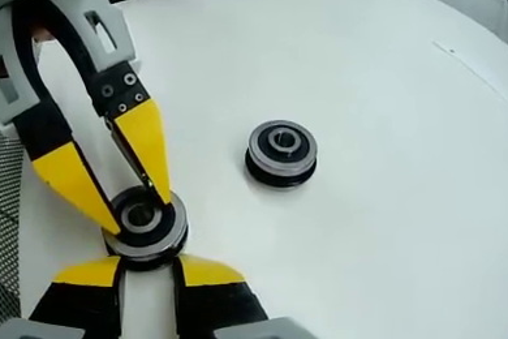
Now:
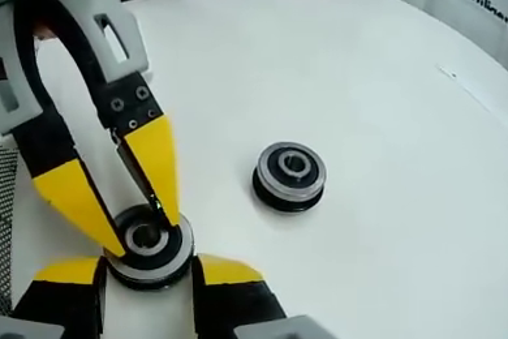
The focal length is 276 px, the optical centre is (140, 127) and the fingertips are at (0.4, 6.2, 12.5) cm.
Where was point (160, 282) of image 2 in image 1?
[154, 260]
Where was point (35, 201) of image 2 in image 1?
[40, 194]
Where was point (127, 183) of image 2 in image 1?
[122, 166]
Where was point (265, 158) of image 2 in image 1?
[255, 136]
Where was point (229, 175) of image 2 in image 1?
[222, 155]
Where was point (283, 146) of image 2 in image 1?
[273, 124]
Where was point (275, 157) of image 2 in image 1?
[265, 134]
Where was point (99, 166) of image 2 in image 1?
[99, 154]
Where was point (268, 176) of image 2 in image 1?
[259, 153]
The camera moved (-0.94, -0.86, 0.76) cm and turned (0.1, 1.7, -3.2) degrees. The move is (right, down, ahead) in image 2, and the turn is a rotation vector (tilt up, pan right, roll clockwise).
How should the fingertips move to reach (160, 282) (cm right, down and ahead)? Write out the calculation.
Same point in image 1: (154, 260)
Lens distortion: too large to triangulate
Estimated depth ≈ 10.5 cm
Right of the camera ≈ 0.8 cm
Down from the camera ≈ 6.7 cm
From the fingertips = (right, down, depth) - fingertips = (0.8, 6.7, 10.5) - (0.4, 6.2, 12.5) = (0.4, 0.5, -2.0) cm
Is that point where the fingertips would close? yes
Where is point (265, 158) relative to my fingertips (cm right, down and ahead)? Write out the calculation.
Same point in image 1: (255, 136)
Lens distortion: too large to triangulate
Estimated depth ≈ 14.3 cm
Right of the camera ≈ 7.0 cm
Down from the camera ≈ 1.7 cm
From the fingertips = (right, down, depth) - fingertips = (7.0, 1.7, 14.3) - (0.4, 6.2, 12.5) = (6.6, -4.5, 1.8) cm
Is that point where the fingertips would close? no
